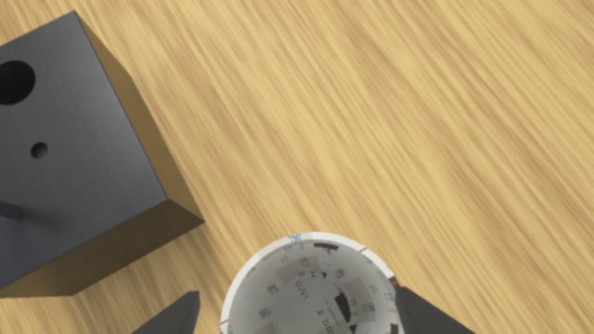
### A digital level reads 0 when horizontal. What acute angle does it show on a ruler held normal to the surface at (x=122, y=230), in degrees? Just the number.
0

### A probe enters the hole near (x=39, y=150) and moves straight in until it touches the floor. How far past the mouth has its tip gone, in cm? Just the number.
0.5

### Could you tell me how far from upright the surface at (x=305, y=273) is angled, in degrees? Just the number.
15

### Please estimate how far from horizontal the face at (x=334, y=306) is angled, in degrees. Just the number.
0

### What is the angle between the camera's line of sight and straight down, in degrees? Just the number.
15

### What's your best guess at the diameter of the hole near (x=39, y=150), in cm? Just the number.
0.8

